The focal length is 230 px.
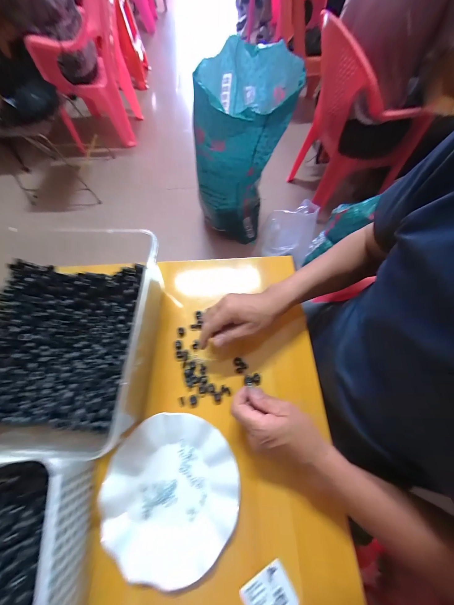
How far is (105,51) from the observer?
1228 mm

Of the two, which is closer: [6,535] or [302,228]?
[6,535]

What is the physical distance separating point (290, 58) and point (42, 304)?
97.4 cm

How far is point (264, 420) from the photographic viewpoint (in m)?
0.295

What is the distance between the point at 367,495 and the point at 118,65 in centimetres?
208.3

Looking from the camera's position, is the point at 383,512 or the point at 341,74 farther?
the point at 341,74

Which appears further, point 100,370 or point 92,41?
point 92,41

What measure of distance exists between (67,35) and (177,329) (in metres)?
1.611

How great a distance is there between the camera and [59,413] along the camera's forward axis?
0.318 metres

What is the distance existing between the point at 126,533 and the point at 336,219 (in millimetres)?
1032

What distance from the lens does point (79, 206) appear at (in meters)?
1.247

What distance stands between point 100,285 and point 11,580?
0.394 meters

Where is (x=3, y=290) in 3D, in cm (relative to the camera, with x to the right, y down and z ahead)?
(-38.2, -2.0, 38.7)

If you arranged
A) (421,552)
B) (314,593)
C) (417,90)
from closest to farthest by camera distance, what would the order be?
(421,552) < (314,593) < (417,90)

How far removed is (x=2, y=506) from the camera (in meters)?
0.288

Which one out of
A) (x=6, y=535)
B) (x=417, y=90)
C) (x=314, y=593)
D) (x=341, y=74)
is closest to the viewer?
(x=6, y=535)

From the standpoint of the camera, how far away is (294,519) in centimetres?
37.6

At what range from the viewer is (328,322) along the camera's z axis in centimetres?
45.8

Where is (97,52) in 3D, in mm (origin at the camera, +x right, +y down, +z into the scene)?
(-702, -1357, 1223)

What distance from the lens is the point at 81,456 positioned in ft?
0.871

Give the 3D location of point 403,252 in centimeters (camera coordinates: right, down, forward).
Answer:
(17.6, -5.0, 22.6)

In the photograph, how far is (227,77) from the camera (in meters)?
0.719

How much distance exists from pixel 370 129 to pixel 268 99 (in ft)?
1.259
